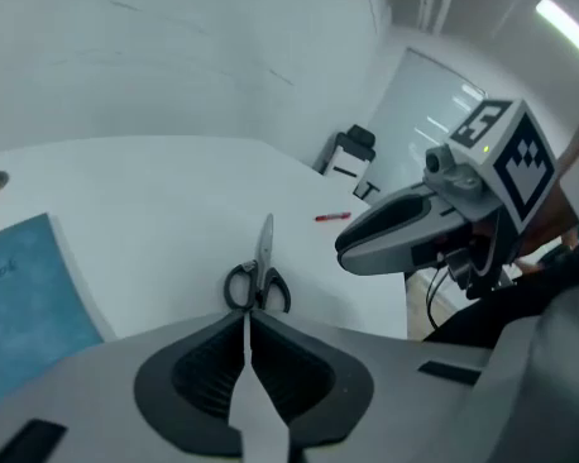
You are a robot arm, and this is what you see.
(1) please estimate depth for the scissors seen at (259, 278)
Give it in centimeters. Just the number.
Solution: 18.2
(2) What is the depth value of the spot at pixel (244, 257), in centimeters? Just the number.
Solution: 20.0
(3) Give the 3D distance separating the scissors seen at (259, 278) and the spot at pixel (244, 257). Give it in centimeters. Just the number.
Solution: 3.2
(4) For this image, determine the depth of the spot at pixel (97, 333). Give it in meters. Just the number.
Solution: 0.074
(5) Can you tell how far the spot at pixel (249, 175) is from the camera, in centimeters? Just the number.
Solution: 38.0
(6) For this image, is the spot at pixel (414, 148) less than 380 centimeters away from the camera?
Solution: yes
